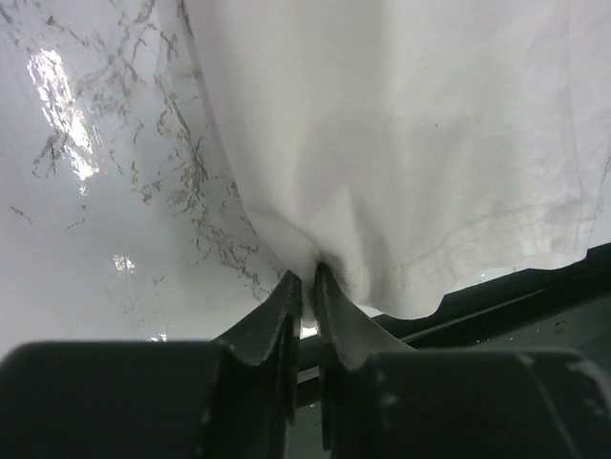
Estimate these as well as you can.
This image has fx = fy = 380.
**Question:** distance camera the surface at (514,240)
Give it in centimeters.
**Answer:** 17 cm

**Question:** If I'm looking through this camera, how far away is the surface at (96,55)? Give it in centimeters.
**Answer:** 10 cm

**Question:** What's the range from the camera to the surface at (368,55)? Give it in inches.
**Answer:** 5 in

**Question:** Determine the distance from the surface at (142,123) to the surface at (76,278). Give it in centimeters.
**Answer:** 6 cm

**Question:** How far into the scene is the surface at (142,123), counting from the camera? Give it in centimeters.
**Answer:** 11 cm

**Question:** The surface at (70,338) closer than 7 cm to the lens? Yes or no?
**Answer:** no

